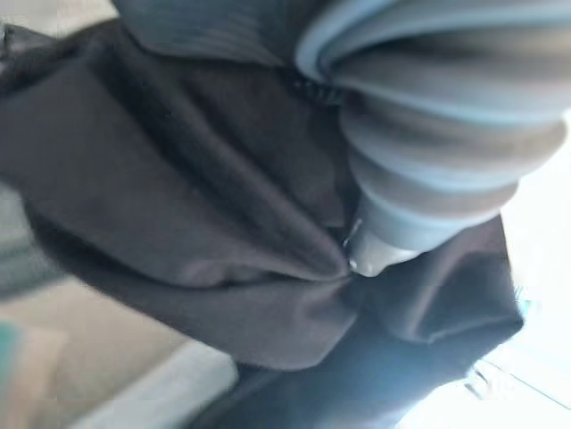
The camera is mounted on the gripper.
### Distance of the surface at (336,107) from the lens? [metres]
0.074 m

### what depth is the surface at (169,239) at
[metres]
0.077 m

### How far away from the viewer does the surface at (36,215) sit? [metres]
0.080 m

